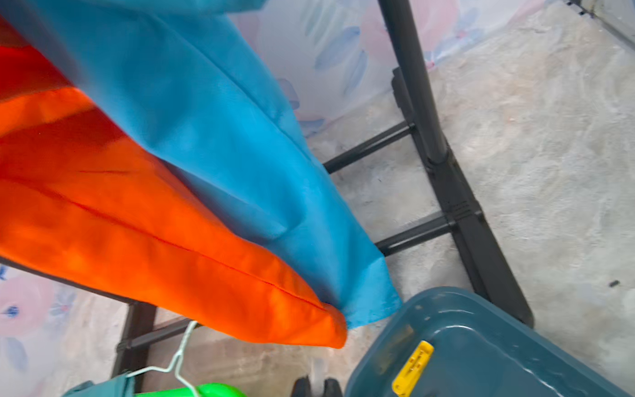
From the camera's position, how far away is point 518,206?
0.340 meters

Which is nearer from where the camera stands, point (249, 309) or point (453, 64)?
point (249, 309)

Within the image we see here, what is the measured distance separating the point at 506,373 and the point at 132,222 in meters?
0.322

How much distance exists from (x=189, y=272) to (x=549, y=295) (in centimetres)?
32.0

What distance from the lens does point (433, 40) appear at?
0.508m

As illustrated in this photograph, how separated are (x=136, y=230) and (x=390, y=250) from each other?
267 mm

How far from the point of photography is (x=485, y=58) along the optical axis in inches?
18.88

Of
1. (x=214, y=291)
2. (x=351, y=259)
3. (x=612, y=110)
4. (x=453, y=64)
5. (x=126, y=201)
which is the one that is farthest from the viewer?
(x=453, y=64)

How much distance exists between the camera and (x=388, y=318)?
34.6 centimetres

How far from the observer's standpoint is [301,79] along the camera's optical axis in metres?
0.537

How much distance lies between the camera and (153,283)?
18.4cm

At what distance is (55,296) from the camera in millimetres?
785

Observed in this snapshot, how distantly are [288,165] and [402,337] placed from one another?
0.198 metres

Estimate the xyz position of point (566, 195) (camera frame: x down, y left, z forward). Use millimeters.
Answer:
(-3, -266, 321)

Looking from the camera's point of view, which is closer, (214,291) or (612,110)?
(214,291)

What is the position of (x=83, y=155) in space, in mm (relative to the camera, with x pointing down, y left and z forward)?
(-22, 133, 179)

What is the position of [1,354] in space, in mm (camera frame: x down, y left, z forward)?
(318, 688, 656)

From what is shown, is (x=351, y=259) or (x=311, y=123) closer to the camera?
(x=351, y=259)

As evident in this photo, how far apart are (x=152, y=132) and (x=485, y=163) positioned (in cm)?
37.8

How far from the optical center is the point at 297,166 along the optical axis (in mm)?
214

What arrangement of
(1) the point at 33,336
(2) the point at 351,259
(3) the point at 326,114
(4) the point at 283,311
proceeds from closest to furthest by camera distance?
1. (4) the point at 283,311
2. (2) the point at 351,259
3. (3) the point at 326,114
4. (1) the point at 33,336

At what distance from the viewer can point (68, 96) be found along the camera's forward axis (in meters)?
0.143

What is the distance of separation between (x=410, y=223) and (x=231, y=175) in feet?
0.900
